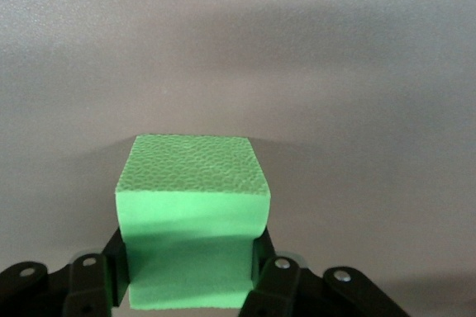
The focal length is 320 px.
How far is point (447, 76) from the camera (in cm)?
17.7
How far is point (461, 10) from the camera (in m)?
0.166
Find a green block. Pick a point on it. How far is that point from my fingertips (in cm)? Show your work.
Where the fingertips would meet: pixel (194, 243), depth ≈ 16.4 cm
Green block: pixel (193, 195), depth ≈ 12.5 cm
Ahead = object depth - fingertip depth = 12.5 - 16.4 = -3.9 cm
Right of the fingertips ≈ 0.2 cm
Down from the fingertips ≈ -3.4 cm
Total distance = √(ahead² + right² + down²) = √((-3.9)² + 0.2² + (-3.4)²) = 5.2 cm
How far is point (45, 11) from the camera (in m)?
0.153
